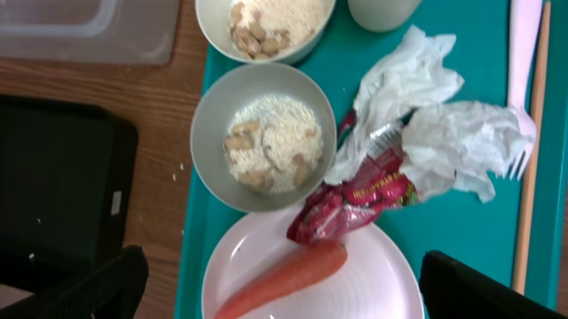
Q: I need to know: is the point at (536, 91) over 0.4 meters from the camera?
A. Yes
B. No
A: B
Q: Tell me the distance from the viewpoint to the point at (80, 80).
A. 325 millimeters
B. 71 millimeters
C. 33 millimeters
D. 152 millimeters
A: A
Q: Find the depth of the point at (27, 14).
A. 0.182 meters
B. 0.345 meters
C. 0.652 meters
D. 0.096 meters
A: B
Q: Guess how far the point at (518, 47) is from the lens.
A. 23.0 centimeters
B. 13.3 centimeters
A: A
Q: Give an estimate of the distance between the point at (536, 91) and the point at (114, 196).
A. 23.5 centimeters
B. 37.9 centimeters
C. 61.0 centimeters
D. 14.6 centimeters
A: B
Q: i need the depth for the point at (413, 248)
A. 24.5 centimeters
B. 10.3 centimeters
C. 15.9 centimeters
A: A
